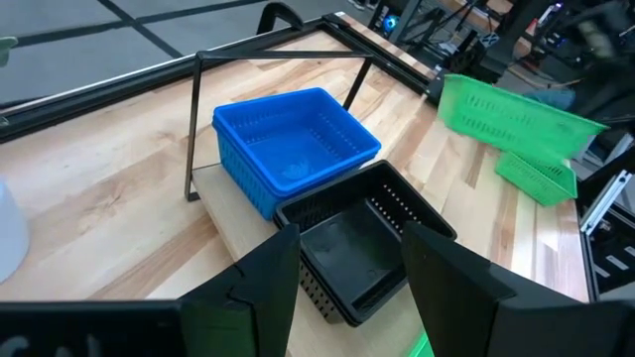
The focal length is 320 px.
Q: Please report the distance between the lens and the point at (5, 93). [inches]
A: 51.1 in
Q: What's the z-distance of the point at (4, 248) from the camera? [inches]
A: 9.7 in
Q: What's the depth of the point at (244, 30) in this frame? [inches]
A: 91.1 in
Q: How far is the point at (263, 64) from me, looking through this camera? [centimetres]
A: 60.7 cm
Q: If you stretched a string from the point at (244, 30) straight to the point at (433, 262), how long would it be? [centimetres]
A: 256.2 cm
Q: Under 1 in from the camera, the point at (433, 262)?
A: No
